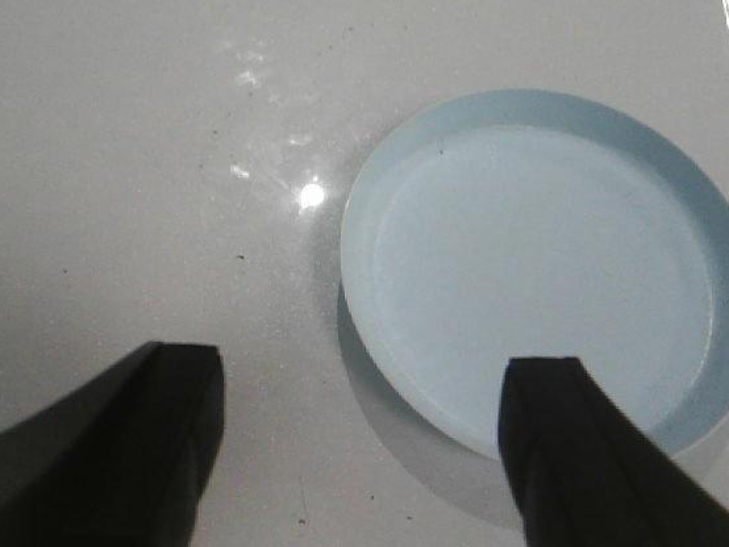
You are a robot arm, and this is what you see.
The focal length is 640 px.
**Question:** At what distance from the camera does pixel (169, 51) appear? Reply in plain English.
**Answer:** I'd say 33.7 cm.

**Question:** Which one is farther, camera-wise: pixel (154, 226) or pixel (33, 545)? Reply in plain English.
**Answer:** It would be pixel (154, 226).

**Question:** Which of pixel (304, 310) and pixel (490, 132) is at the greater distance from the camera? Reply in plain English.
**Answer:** That would be pixel (490, 132).

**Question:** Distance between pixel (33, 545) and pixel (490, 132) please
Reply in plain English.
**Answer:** It comes to 29.8 cm.

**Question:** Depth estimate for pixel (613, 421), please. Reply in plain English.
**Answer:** That's 9.3 cm.

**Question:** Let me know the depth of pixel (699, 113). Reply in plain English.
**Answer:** 34.4 cm.

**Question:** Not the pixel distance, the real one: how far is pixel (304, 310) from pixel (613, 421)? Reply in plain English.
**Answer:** Straight line: 20.0 cm.

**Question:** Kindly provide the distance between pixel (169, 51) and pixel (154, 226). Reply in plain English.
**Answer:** 10.4 cm

